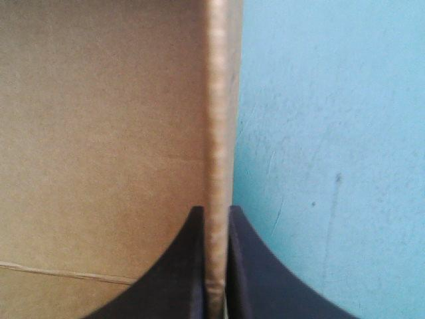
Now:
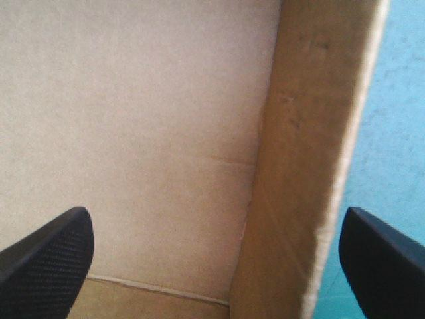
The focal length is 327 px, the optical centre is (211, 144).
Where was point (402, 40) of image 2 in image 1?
[293, 105]
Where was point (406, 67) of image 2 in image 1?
[296, 116]
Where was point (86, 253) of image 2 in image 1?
on the gripper
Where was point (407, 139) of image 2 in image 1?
[301, 148]
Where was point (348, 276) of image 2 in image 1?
on the gripper
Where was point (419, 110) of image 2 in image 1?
[305, 135]
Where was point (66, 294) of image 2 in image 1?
on the gripper
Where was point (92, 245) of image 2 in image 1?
on the gripper
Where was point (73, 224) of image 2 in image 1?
on the gripper
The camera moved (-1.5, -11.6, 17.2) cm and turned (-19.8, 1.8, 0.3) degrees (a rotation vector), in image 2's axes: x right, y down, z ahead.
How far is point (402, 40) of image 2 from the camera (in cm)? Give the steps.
Same point in image 1: (293, 105)
Lens distortion: small
Without the rotation = (293, 105) rotated by (19.8, -1.8, -0.3) degrees = (290, -19)
Shift in x = 290 - 402 = -112 px
Pixels from centre = 290 - 211 = 79 px
Depth = (focal length × move right - pixels from centre × move ahead) / shift = (327 × (-1.5) - 79 × 17.2) / (-112) = (-490.5 - 1358.8) / (-112) = -1849.3 / (-112) = 16.5 cm
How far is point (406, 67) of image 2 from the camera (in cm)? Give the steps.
Same point in image 1: (296, 116)
Lens distortion: small
Without the rotation = (296, 116) rotated by (19.8, -1.8, -0.3) degrees = (292, -6)
Shift in x = 292 - 406 = -114 px
Pixels from centre = 292 - 211 = 81 px
Depth = (focal length × move right - pixels from centre × move ahead) / shift = (327 × (-1.5) - 81 × 17.2) / (-114) = (-490.5 - 1393.2) / (-114) = -1883.7 / (-114) = 16.5 cm
